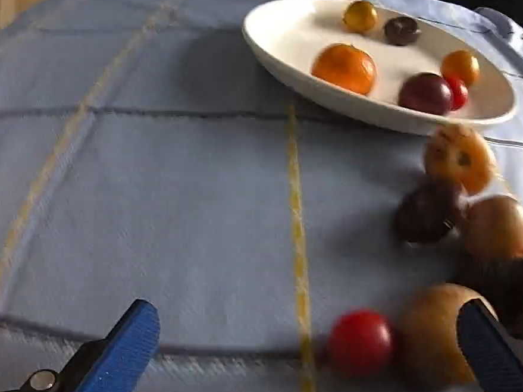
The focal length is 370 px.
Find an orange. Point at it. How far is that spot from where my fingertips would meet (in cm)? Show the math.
Where the fingertips would meet: at (306, 298), depth ≈ 13.1 cm
Orange: at (343, 66), depth ≈ 23.3 cm
Forward = object depth − fingertip depth = 23.3 − 13.1 = 10.2 cm
Right of the fingertips ≈ 2.5 cm
Down from the fingertips ≈ -12.6 cm
Distance = √(forward² + right² + down²) = √(10.2² + 2.5² + (-12.6)²) = 16.4 cm
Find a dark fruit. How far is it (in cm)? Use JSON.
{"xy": [426, 93], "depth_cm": 23.8}
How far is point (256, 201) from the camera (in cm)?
19.7
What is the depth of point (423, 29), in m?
0.386
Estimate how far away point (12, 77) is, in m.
0.248
